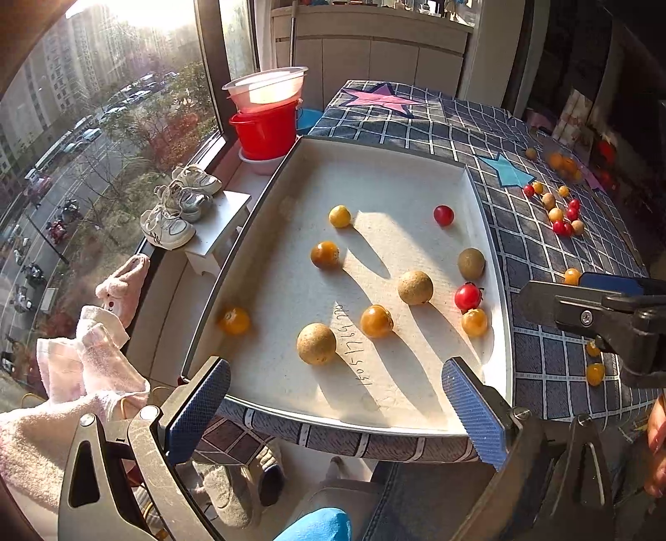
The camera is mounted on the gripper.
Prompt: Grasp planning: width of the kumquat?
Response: Approximately 0.022 m

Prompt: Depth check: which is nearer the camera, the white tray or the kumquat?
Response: The kumquat

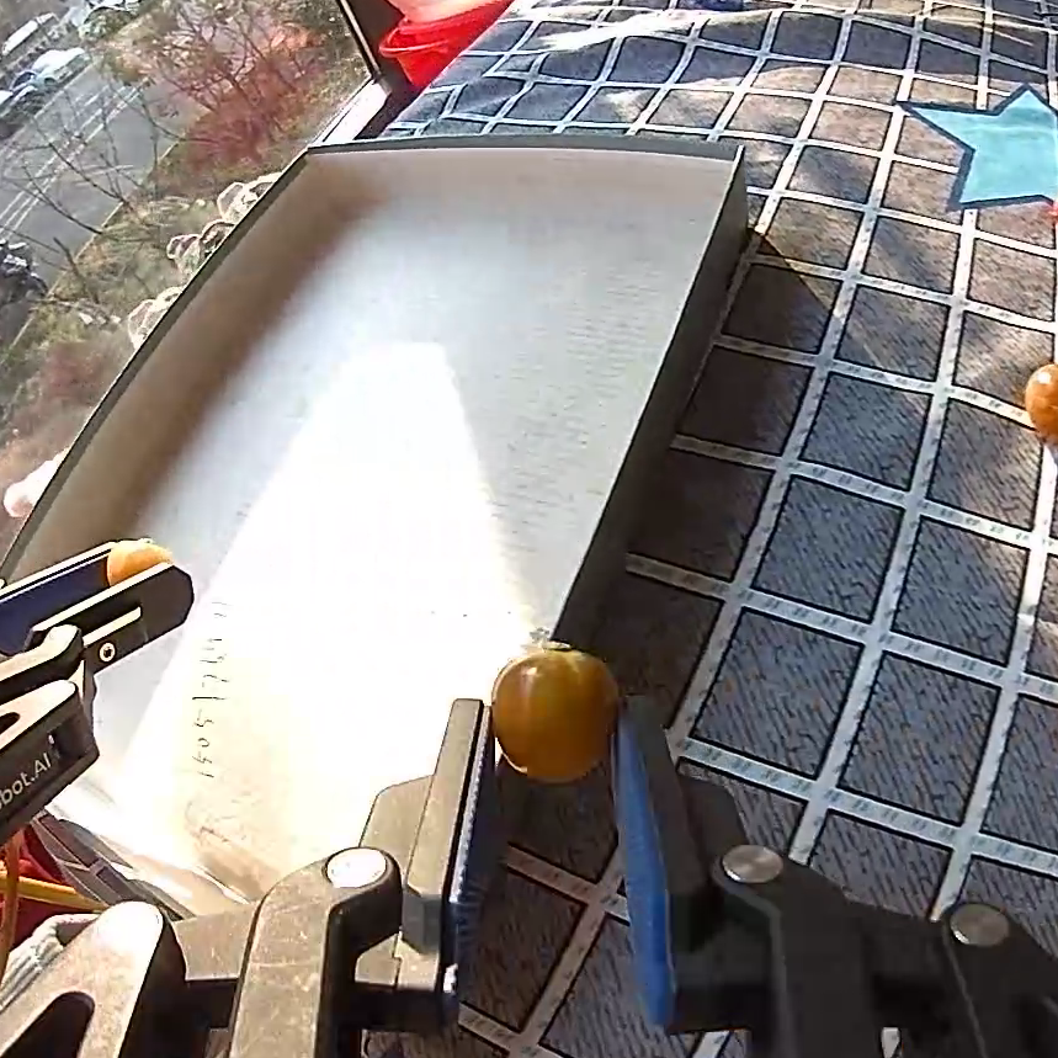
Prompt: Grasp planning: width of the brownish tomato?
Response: Approximately 0.019 m

